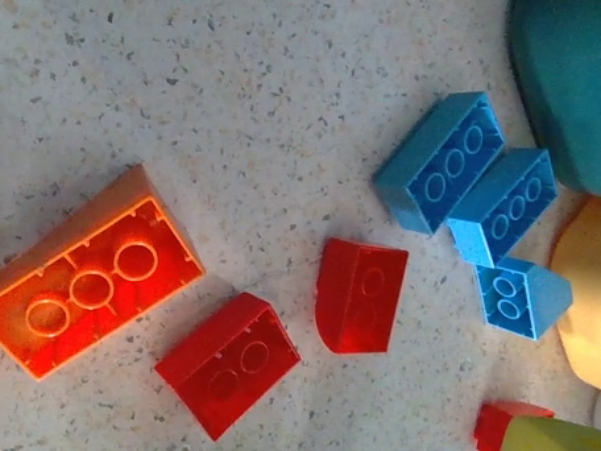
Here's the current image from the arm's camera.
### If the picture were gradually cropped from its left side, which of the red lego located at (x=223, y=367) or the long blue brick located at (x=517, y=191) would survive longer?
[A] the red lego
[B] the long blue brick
B

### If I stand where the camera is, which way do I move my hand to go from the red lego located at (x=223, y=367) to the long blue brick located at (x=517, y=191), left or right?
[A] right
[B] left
A

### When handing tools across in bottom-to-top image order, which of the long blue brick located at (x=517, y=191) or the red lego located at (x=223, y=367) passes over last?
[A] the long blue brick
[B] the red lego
A

